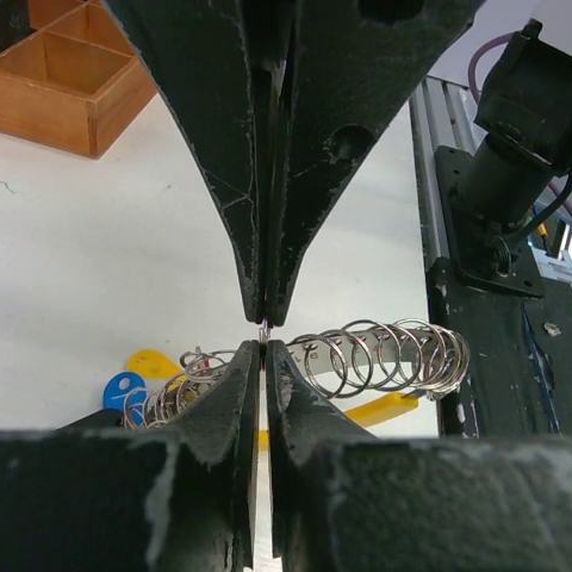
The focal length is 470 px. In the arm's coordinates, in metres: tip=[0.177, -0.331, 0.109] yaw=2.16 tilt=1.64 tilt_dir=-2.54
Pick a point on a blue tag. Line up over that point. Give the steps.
Blue tag: pixel (124, 381)
Going straight down, the gripper lands at: (260, 345)
Error right in the image ≈ -0.056 m
Error up in the image ≈ 0.039 m, after correcting for the viewing angle (in raw pixels, the point is below the landing spot)
Image right, in the arm's axes = (cos(yaw), sin(yaw)) = (cos(2.16), sin(2.16)) = (-0.556, 0.831)
Image up, in the arm's axes = (-sin(yaw), cos(yaw)) = (-0.831, -0.556)
Move = error right × image right + error up × image up = -0.056 × (-0.556, 0.831) + 0.039 × (-0.831, -0.556) = (-0.001, -0.068) m
New position = tip + move = (0.177, -0.331) + (-0.001, -0.068) = (0.176, -0.399) m
Length of the move = √((-0.001)² + (-0.068)²) = 0.068 m
Lined up before moving (within 0.02 m)? 0.068 ≥ 0.02, so no
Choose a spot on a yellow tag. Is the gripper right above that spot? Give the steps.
Yellow tag: pixel (150, 364)
Going straight down, the gripper lands at: (260, 345)
Error right in the image ≈ -0.045 m
Error up in the image ≈ 0.054 m, after correcting for the viewing angle (in raw pixels, the point is below the landing spot)
Image right, in the arm's axes = (cos(yaw), sin(yaw)) = (cos(2.16), sin(2.16)) = (-0.556, 0.831)
Image up, in the arm's axes = (-sin(yaw), cos(yaw)) = (-0.831, -0.556)
Move = error right × image right + error up × image up = -0.045 × (-0.556, 0.831) + 0.054 × (-0.831, -0.556) = (-0.020, -0.067) m
New position = tip + move = (0.177, -0.331) + (-0.020, -0.067) = (0.157, -0.398) m
Length of the move = √((-0.020)² + (-0.067)²) = 0.070 m
Lined up (within 0.02 m)? 0.070 ≥ 0.02, so no
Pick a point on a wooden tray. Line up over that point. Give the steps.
Wooden tray: pixel (29, 84)
Going straight down, the gripper lands at: (260, 345)
Error right in the image ≈ -0.160 m
Error up in the image ≈ 0.241 m
Image right, in the arm's axes = (cos(yaw), sin(yaw)) = (cos(2.16), sin(2.16)) = (-0.556, 0.831)
Image up, in the arm's axes = (-sin(yaw), cos(yaw)) = (-0.831, -0.556)
Move = error right × image right + error up × image up = -0.160 × (-0.556, 0.831) + 0.241 × (-0.831, -0.556) = (-0.111, -0.267) m
New position = tip + move = (0.177, -0.331) + (-0.111, -0.267) = (0.066, -0.598) m
Length of the move = √((-0.111)² + (-0.267)²) = 0.289 m
Lined up before moving (within 0.02 m)? 0.289 ≥ 0.02, so no
